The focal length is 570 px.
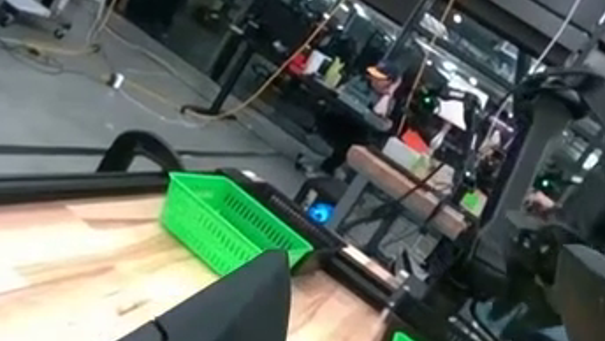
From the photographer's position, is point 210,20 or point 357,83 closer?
point 357,83

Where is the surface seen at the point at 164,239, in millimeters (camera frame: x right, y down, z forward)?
(-144, 74, 625)

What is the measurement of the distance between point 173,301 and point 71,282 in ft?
0.299

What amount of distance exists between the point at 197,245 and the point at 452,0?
167.46 inches

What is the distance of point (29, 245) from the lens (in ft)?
1.601

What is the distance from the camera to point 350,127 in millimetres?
4168

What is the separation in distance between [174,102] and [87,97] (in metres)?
0.861

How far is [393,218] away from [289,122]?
1.578 meters

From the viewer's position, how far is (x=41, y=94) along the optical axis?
3253mm

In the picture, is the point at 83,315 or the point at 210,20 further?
the point at 210,20

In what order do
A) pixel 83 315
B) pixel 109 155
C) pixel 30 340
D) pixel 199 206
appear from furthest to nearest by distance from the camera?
pixel 109 155 > pixel 199 206 > pixel 83 315 > pixel 30 340

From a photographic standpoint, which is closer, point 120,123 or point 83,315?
point 83,315

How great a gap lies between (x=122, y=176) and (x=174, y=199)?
7.9 centimetres

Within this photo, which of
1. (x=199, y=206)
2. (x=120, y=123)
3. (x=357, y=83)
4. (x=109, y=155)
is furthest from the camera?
(x=357, y=83)

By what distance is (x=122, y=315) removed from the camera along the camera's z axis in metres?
0.471

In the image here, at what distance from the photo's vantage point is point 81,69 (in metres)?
3.894

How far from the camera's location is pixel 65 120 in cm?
310.7

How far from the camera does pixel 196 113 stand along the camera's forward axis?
448.0 cm

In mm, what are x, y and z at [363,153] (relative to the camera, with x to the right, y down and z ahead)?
(234, -62, 2142)

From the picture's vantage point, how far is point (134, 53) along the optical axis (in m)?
4.731

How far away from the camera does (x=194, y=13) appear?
15.394 ft

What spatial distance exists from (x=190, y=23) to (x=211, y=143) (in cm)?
117.8

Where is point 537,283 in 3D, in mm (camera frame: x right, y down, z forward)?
(248, 120, 575)
